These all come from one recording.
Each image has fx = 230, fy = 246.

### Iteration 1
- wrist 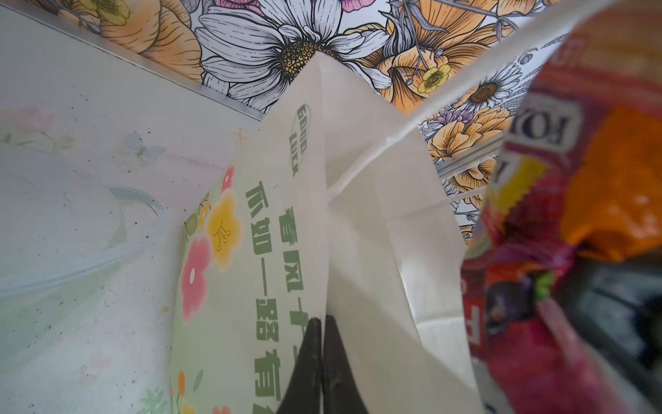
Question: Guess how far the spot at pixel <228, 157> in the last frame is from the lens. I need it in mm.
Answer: Approximately 380 millimetres


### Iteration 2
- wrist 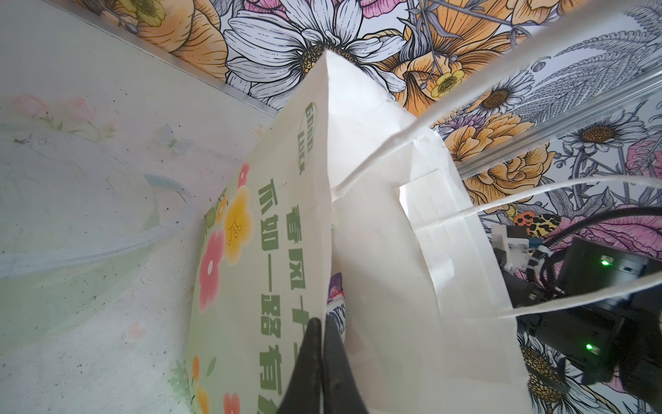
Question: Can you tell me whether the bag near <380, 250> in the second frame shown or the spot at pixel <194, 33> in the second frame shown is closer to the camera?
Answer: The bag near <380, 250> in the second frame shown

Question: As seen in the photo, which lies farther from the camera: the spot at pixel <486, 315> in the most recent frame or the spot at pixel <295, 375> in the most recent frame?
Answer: The spot at pixel <486, 315> in the most recent frame

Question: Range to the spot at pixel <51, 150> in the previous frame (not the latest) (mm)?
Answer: Approximately 245 millimetres

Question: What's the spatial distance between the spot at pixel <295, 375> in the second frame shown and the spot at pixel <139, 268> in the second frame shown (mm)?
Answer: Approximately 267 millimetres

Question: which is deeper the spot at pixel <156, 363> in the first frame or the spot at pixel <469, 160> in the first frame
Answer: The spot at pixel <469, 160> in the first frame

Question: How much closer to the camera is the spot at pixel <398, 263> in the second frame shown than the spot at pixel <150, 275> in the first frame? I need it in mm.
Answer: 39 millimetres

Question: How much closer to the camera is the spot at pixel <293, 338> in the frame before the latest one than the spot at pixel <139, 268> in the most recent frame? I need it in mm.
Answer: 155 millimetres

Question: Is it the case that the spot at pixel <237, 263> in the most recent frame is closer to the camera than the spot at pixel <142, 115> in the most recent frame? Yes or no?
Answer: Yes

